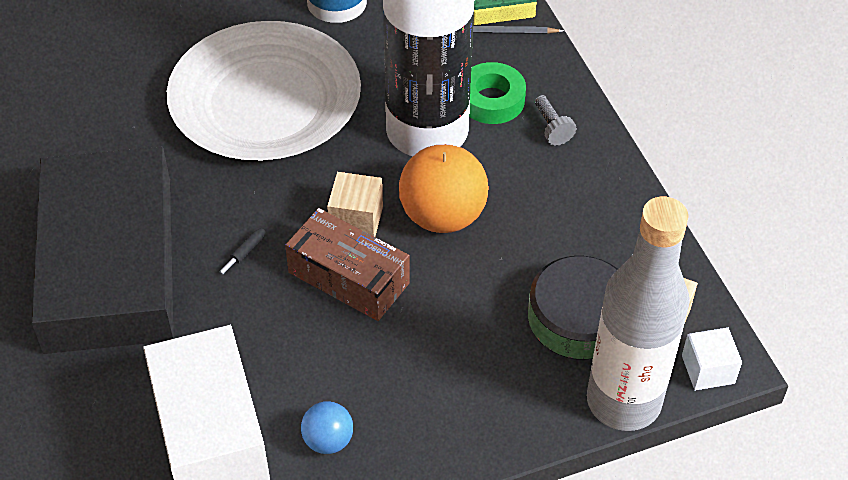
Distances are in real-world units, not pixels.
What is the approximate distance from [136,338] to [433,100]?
32.1cm

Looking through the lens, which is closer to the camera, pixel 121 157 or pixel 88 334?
pixel 88 334

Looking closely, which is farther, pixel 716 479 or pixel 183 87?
pixel 716 479

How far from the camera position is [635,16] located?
273.4 centimetres

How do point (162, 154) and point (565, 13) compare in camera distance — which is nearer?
point (162, 154)

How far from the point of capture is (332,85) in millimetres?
1305

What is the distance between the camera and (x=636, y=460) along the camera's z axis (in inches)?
83.80

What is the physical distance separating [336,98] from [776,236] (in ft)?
4.286

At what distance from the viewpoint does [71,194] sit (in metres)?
1.176

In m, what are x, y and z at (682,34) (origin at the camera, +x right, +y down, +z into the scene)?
(0.500, -0.397, 2.704)

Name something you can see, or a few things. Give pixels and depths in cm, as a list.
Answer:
- bottle [641, 323]: 97.9 cm

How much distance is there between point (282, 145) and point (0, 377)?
1.049ft

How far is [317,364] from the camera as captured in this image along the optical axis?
112.6 centimetres

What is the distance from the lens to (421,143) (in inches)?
49.13

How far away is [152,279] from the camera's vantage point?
1121 mm

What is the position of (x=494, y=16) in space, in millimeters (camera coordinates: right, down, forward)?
(69, -218, 1364)

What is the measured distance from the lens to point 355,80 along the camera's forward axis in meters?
1.294

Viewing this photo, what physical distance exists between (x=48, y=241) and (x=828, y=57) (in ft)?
6.228
